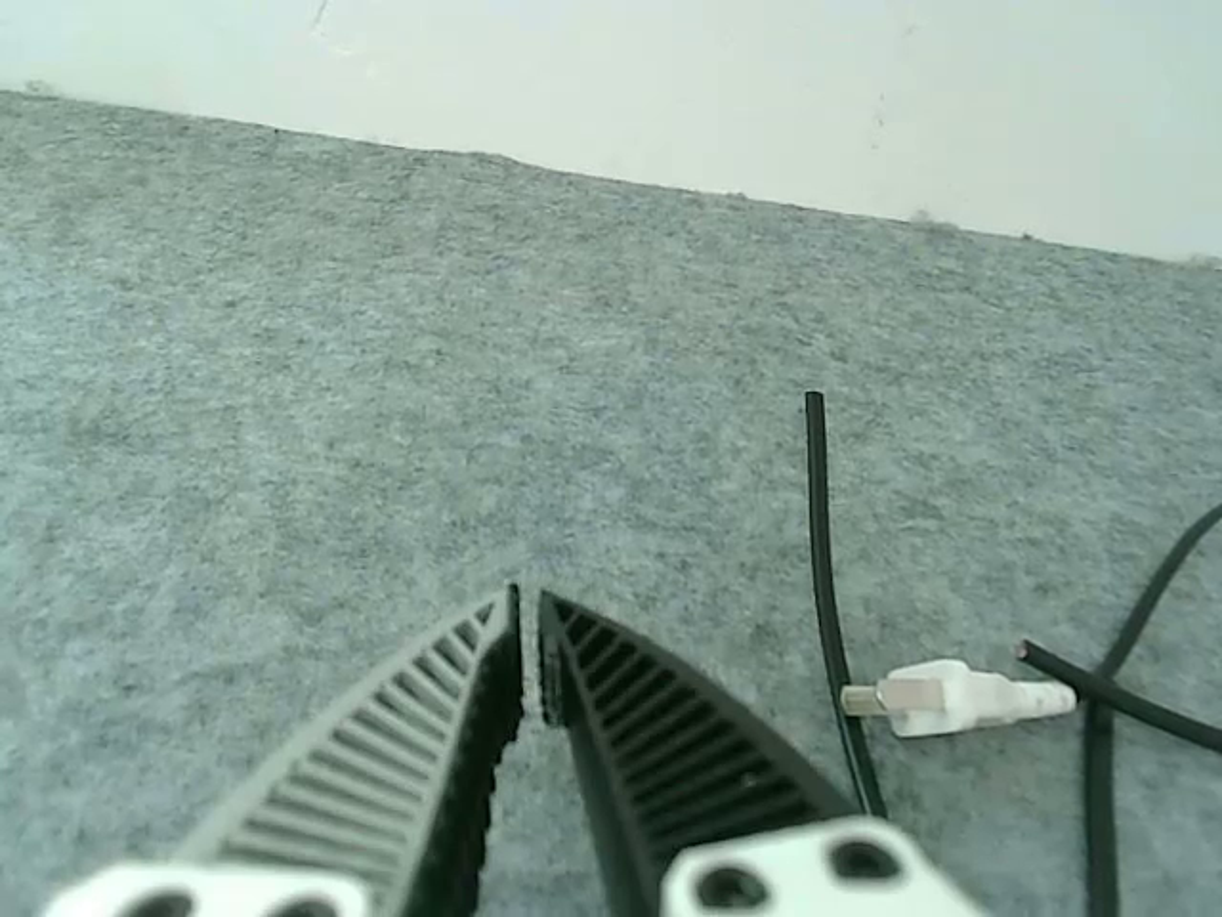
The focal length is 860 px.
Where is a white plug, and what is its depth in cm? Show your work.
Pixel: (930, 698)
Edges: (952, 659), (963, 731)
Size in the image = √((963 − 952)² + (731 − 659)²) = 73 px
Physical size ≈ 1.5 cm
Distance = focal length × physical size ÷ size in the image = 860 × 1.5 ÷ 73 = 17.7 cm
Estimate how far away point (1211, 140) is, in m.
0.338
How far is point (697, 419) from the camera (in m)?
0.266
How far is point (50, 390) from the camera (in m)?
0.246
